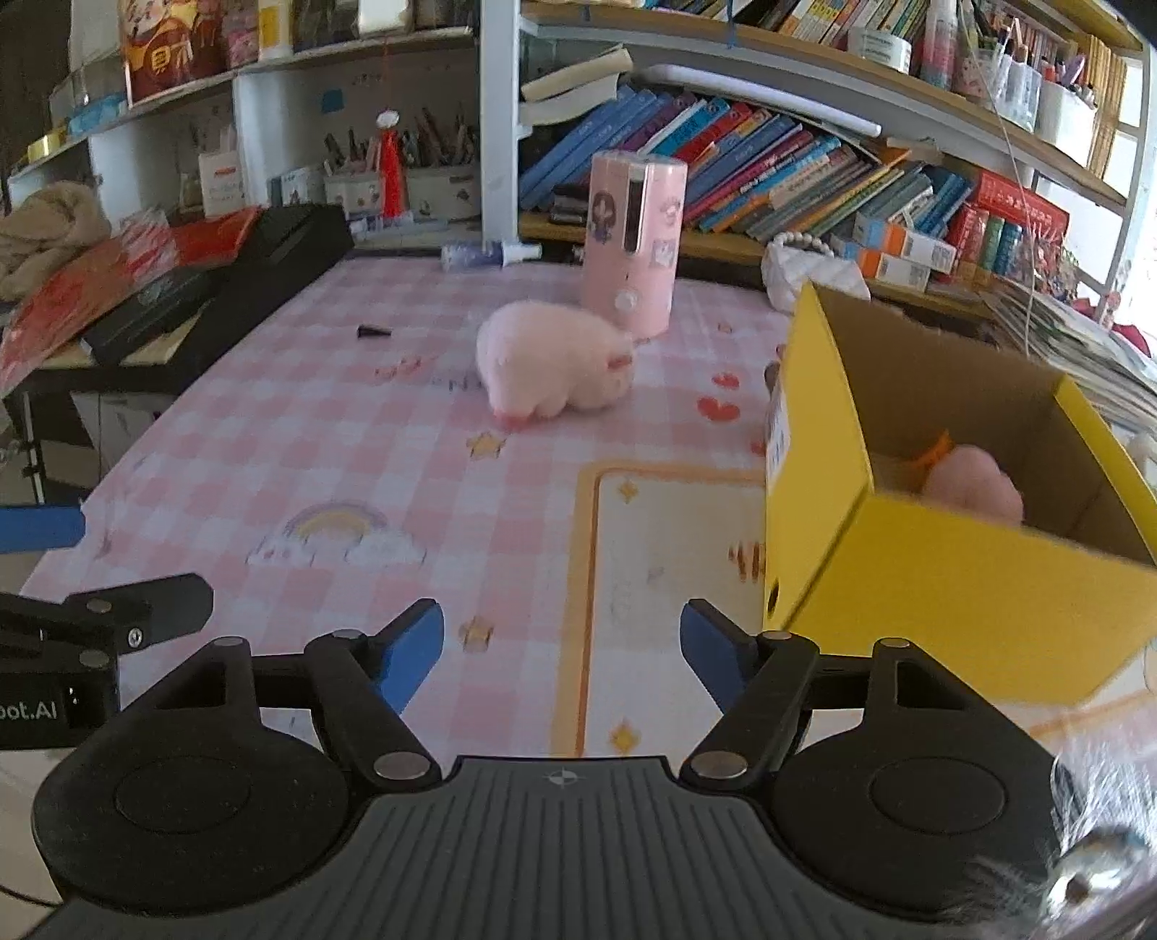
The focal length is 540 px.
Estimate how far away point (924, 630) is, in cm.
18.5
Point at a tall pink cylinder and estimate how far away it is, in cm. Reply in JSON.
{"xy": [635, 243], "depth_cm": 40.4}
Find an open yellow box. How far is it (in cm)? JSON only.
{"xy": [933, 572], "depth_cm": 16.5}
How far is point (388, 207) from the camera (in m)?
0.582
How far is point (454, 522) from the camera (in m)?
0.296
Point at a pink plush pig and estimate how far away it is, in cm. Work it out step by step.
Pixel: (554, 366)
Endpoints: (476, 369), (638, 342)
Span in pixels = sqrt((638 - 476)**2 + (369 - 342)**2) = 164 px
True span ~ 11.0 cm
Depth = focal length * true span / span in pixels = 540 * 11.0 / 164 = 36.2 cm
